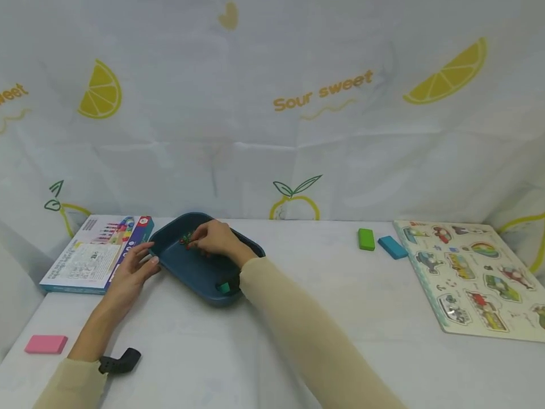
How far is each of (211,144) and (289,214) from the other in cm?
28.0

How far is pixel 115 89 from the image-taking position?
0.44 meters

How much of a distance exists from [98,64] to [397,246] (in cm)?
71.9

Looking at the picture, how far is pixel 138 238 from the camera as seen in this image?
584 mm

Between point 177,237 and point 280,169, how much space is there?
30.6 cm

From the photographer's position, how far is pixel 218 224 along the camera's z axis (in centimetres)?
55.5

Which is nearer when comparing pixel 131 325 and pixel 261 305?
pixel 261 305

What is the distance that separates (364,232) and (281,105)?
0.39m

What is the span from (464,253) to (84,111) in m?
0.86

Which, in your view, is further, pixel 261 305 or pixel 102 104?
pixel 102 104

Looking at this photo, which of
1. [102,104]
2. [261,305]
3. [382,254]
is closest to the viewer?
[261,305]

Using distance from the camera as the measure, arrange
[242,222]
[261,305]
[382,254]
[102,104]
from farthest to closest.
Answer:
1. [242,222]
2. [382,254]
3. [102,104]
4. [261,305]

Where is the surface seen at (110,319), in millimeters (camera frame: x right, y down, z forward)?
(-273, 216, 411)

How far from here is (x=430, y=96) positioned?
53.1cm

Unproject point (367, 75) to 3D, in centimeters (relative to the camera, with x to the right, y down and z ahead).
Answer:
(15.3, -23.5, 46.6)

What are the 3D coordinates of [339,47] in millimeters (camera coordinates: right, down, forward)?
(100, -266, 428)

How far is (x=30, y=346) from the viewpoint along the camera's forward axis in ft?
1.32

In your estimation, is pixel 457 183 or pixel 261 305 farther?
pixel 457 183

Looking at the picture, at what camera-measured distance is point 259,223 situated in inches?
28.25

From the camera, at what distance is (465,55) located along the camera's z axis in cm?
48.0

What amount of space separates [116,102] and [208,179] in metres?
0.25

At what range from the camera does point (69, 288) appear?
1.587 ft

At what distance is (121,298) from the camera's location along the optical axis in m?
0.43
